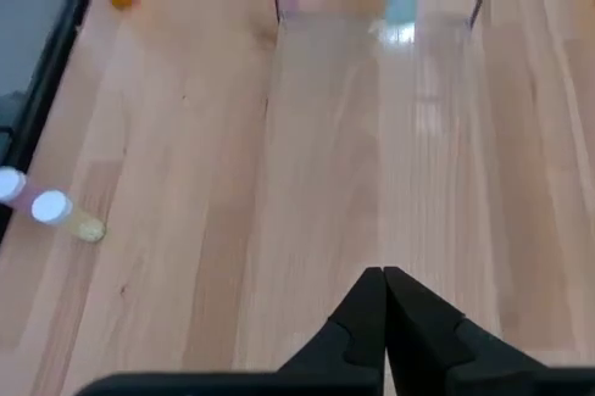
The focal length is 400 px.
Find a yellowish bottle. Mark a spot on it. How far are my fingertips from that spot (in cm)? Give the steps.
Where the fingertips would meet: pixel (383, 288), depth: about 10.9 cm
Yellowish bottle: pixel (55, 211), depth: about 31.4 cm
Forward = object depth - fingertip depth = 31.4 - 10.9 = 20.5 cm
Right of the fingertips: about -24.1 cm
Down from the fingertips: about -2.6 cm
Straight-line distance = sqrt(forward^2 + right^2 + down^2) = sqrt(20.5^2 + (-24.1)^2 + (-2.6)^2) = 31.7 cm
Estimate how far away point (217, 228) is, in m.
0.373
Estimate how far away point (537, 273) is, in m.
0.359
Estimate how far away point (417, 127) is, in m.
0.362
